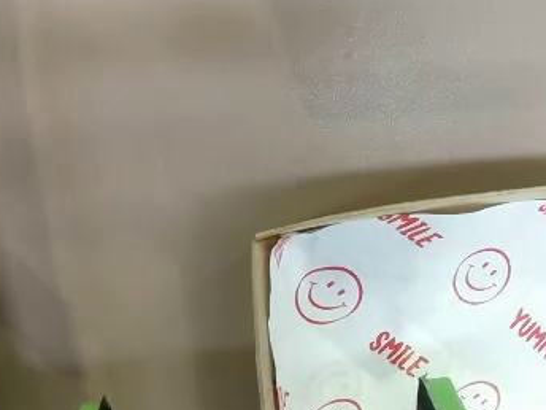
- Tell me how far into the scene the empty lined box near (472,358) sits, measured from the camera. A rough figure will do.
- Around 16 centimeters
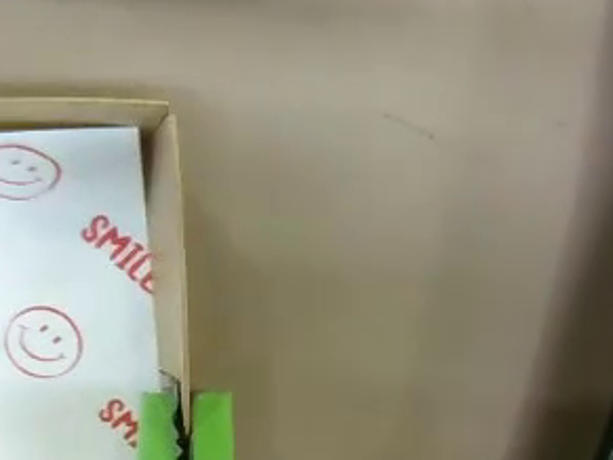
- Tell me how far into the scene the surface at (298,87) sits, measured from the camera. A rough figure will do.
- Around 16 centimeters
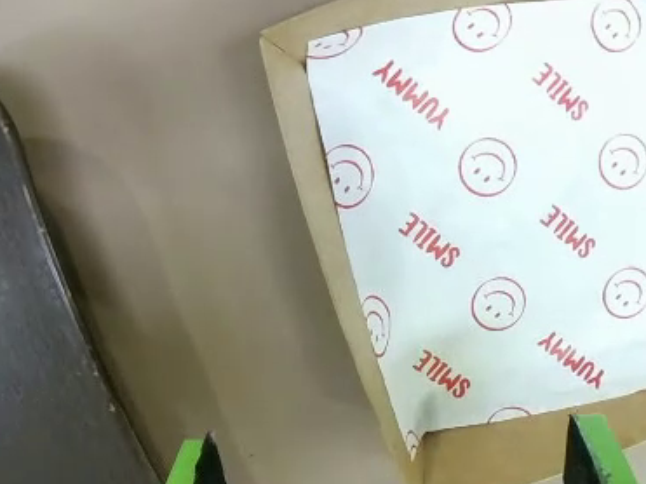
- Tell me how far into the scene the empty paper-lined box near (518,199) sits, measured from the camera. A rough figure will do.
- Around 18 centimeters
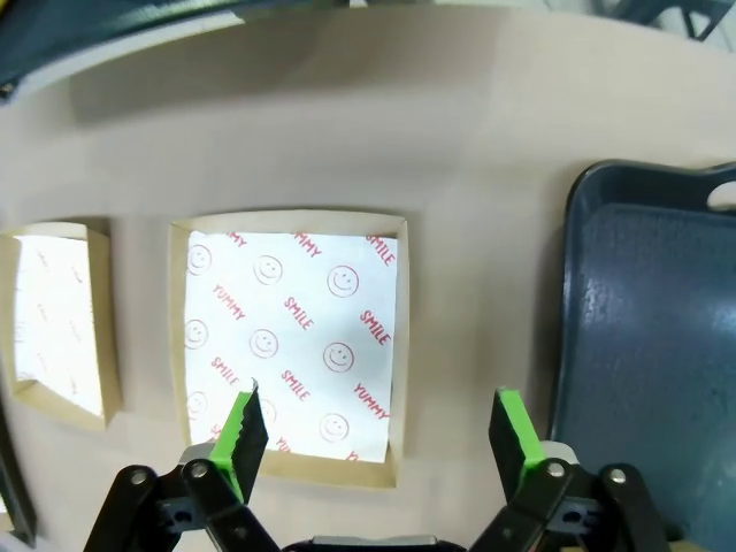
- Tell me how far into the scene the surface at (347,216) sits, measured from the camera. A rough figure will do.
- Around 22 centimeters
